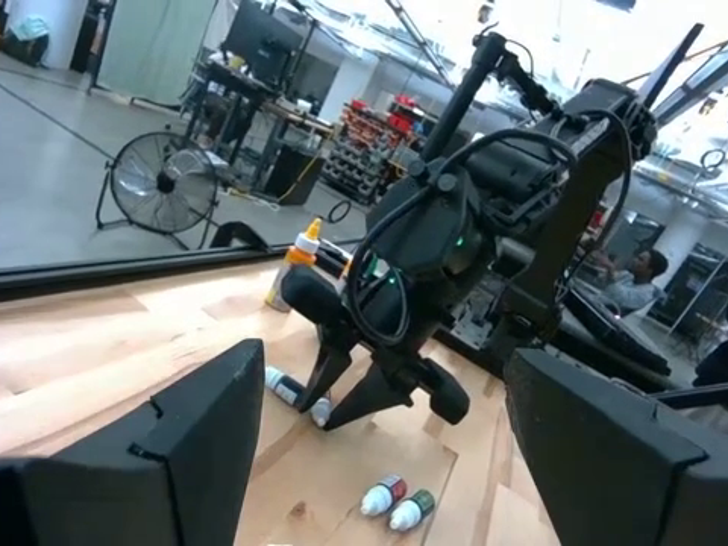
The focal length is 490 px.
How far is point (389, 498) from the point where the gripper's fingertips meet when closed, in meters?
0.29

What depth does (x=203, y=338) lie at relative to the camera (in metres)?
0.47

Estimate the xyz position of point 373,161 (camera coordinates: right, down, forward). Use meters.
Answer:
(0.083, -1.004, 4.451)

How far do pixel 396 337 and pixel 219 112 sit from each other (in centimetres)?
356.5

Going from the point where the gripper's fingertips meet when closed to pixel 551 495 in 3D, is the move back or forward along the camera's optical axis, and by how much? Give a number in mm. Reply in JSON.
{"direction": "back", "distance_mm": 21}

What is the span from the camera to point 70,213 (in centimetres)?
264.3

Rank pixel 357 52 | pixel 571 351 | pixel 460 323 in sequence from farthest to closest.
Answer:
pixel 357 52, pixel 571 351, pixel 460 323

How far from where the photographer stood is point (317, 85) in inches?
194.46

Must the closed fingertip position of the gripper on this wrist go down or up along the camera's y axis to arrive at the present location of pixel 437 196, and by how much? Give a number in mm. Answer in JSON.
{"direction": "up", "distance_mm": 67}

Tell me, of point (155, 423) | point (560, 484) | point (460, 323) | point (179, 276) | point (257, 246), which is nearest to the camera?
point (155, 423)

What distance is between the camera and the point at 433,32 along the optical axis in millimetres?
4738

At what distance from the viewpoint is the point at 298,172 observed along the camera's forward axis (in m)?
4.12

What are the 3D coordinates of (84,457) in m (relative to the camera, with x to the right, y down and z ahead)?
(-0.032, 0.021, 0.054)

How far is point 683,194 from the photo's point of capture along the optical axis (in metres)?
4.29

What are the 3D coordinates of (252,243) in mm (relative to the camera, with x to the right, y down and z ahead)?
(-172, -45, 752)

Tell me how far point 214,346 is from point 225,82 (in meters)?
3.40

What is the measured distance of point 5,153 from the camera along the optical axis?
2.97 m

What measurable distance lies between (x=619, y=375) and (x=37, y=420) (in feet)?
4.37

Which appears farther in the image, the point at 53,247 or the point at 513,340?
the point at 53,247

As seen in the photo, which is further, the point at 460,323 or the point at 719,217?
the point at 719,217

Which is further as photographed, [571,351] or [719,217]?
[719,217]

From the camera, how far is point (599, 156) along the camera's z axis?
57.0cm

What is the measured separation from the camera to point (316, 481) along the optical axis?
35.9 centimetres

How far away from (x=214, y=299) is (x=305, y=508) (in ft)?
0.96

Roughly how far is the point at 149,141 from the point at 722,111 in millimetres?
4331

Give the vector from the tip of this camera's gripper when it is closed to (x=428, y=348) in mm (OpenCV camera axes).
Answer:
(95, 98, 671)

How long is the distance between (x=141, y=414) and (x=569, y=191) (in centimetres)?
63.5
